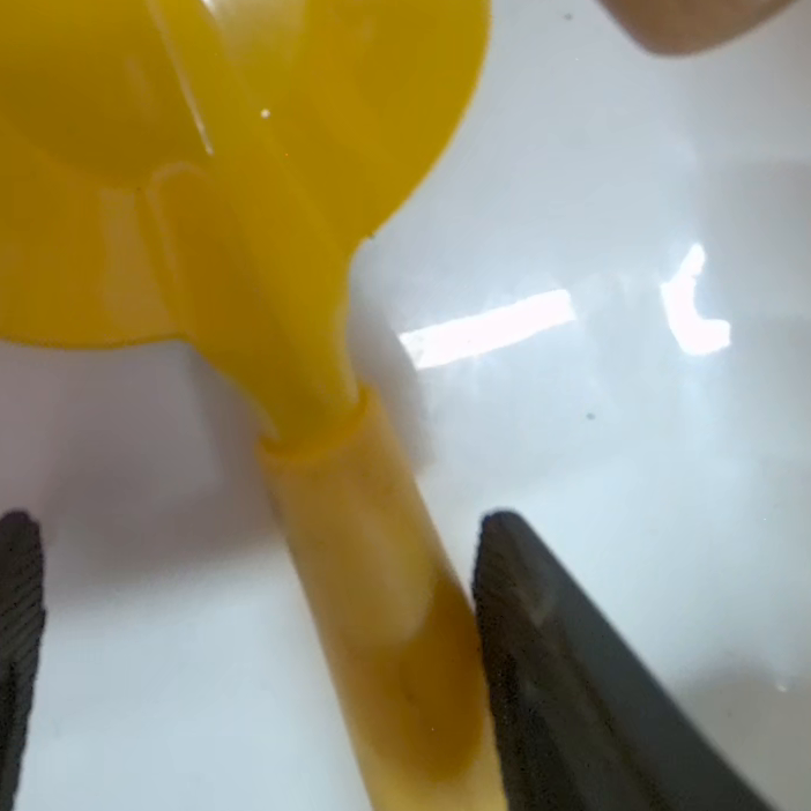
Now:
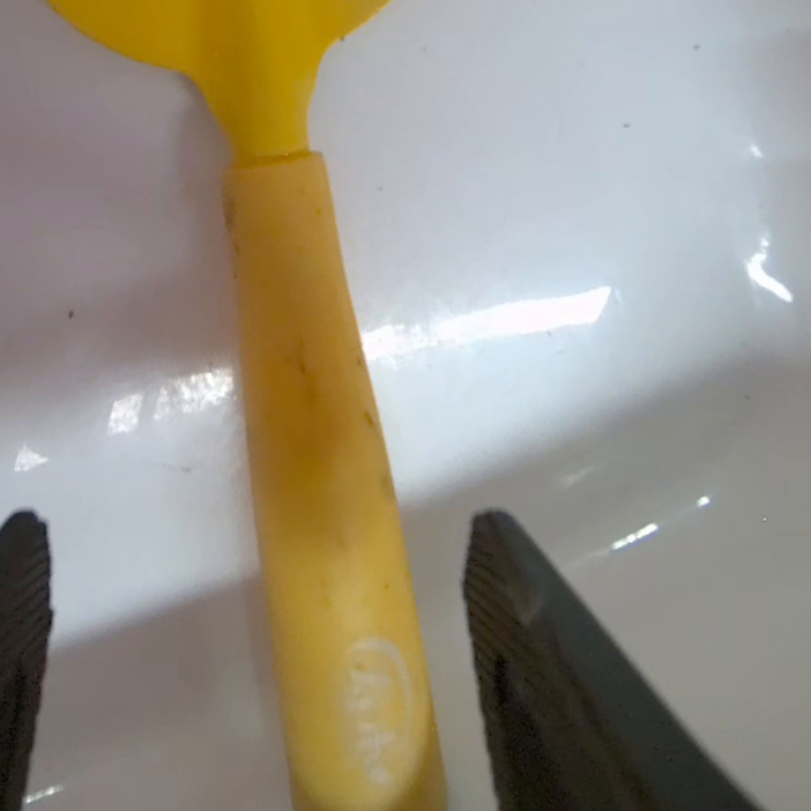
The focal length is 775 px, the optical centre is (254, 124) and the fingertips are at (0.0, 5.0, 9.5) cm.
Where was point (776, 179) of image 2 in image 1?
[780, 477]
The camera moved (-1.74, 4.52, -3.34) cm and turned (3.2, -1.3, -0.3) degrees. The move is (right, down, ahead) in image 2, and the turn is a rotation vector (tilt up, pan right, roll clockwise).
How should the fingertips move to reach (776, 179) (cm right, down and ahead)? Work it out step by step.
Same point in image 1: (780, 477)
Lens distortion: small
Without the rotation = (780, 477) rotated by (-3.2, 1.3, 0.3) degrees = (819, 540)
Parallax in y = 540 − 179 = 361 px
Pixels from centre = 540 − 124 = 416 px
Depth = (focal length × move down − pixels from centre × move ahead) / parallax = (775 × 4.52 − 416 × (-3.34)) / 361 = (3503 − (-1389.44)) / 361 = 4892.44 / 361 = 13.6 cm
Right of the camera = (x − centre x) × depth / focal length = (776 − 254) × 13.6 / 775 = 9.2 cm
Down from the camera = (y − centre y) × depth / focal length = (179 − 124) × 13.6 / 775 = 1.0 cm
From the fingertips = (right, down, depth) − fingertips = (9.2, 1.0, 13.6) − (0.0, 5.0, 9.5) = (9.2, -4.0, 4.1) cm
Would the fingertips close on that exact spot? no
